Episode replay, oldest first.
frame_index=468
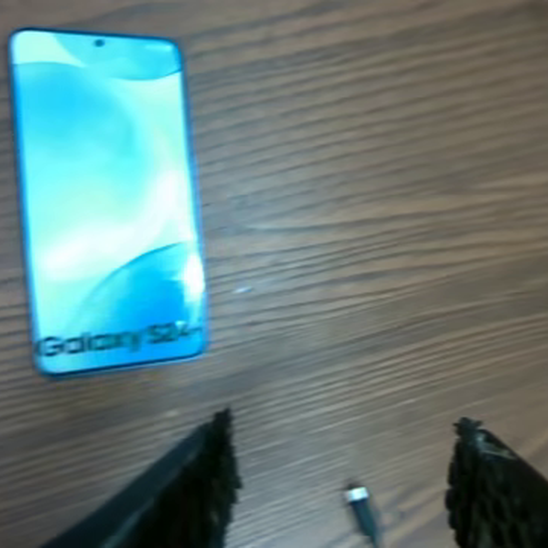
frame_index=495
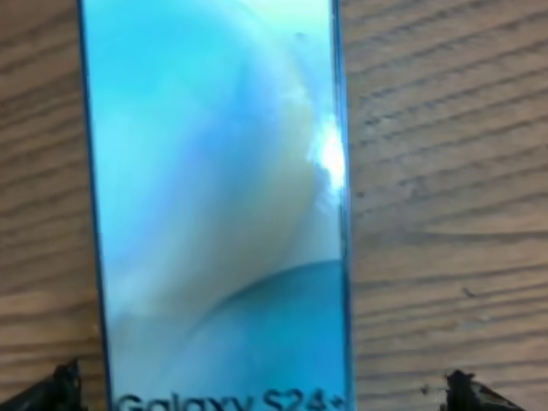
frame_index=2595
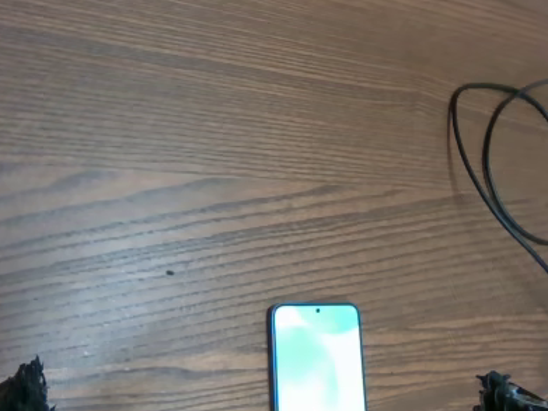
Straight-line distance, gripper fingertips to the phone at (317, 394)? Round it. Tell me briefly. 0.24 m, roughly.
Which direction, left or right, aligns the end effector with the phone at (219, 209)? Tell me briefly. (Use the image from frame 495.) Easy: left.
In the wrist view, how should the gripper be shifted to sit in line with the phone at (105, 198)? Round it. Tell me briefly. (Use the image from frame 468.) Just 0.11 m left and 0.00 m up.
